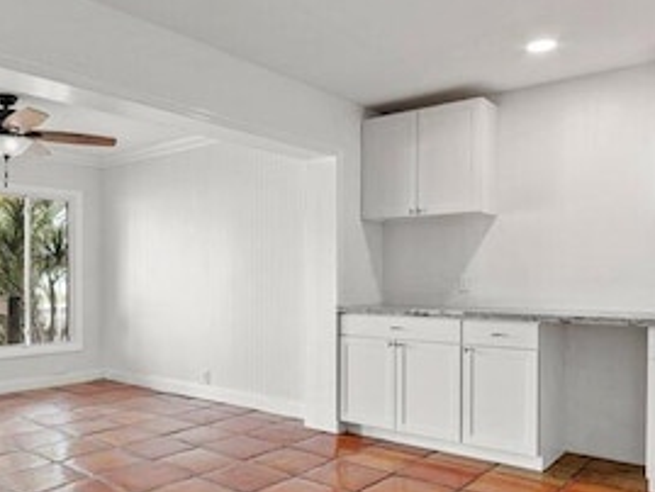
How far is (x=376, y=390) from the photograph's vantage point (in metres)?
4.57

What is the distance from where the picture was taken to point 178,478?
364 cm

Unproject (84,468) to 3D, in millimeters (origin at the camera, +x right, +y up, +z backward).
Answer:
(-1530, -1395, -3779)

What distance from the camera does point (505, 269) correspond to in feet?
15.5

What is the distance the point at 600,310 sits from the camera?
171 inches

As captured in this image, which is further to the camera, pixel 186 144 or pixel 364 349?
pixel 186 144

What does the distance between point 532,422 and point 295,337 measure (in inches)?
82.3

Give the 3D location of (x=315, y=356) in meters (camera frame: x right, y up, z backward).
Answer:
(-0.12, -0.86, -4.88)

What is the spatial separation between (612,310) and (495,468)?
1283 millimetres

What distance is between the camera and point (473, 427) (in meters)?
4.14

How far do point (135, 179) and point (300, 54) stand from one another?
342 centimetres

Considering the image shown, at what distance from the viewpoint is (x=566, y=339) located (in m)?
4.40

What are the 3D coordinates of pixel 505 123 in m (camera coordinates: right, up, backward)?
(1.24, 0.86, -4.77)

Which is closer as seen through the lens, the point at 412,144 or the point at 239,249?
the point at 412,144

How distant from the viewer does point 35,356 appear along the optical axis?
635cm

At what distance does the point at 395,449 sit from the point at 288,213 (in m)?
2.14

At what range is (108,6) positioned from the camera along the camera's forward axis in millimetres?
3117

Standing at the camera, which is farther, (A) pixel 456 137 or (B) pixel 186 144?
(B) pixel 186 144

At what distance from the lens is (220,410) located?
17.9ft

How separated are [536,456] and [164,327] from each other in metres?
3.85

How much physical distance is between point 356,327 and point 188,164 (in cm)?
262
